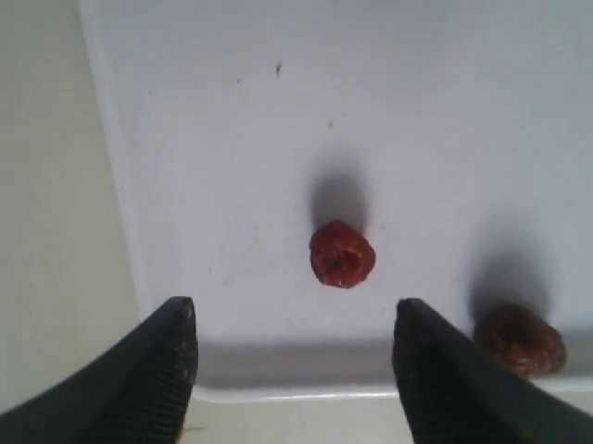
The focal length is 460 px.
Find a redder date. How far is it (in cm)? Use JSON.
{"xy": [343, 254], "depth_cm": 16.6}
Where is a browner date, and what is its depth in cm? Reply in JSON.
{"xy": [519, 338], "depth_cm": 16.5}
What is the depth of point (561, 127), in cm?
16.7
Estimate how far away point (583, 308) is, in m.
0.177
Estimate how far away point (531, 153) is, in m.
0.169
